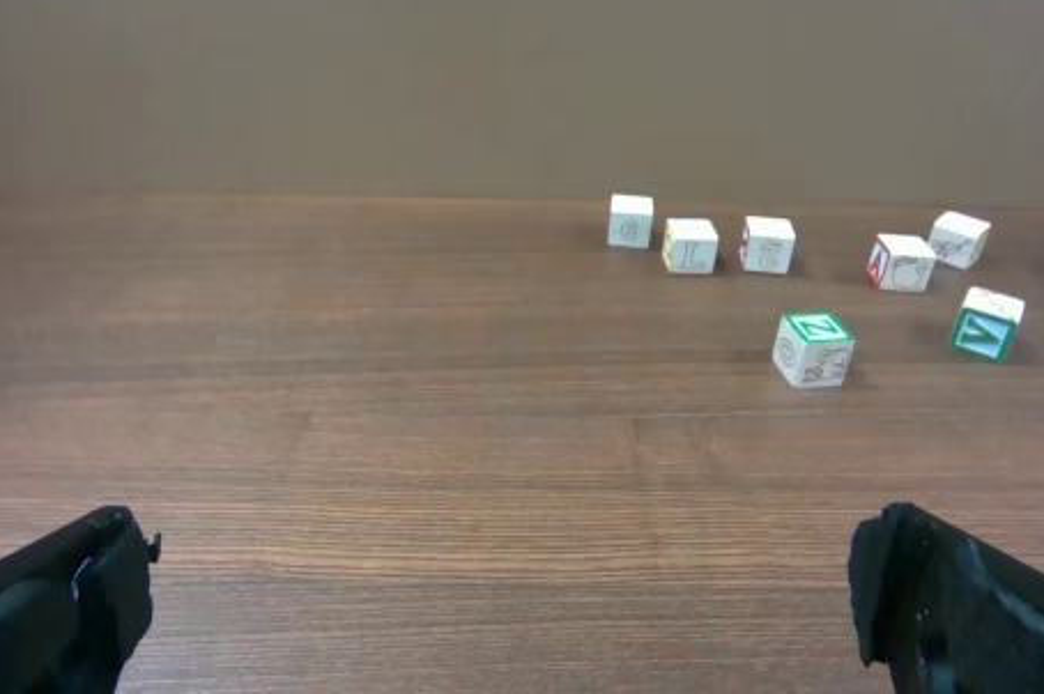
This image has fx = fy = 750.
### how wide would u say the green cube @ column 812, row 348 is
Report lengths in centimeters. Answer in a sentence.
The physical width of the green cube @ column 812, row 348 comes out to 4.2cm.

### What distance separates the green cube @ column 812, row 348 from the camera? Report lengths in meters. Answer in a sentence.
Relative to the camera, the green cube @ column 812, row 348 sits at a depth of 0.399m.

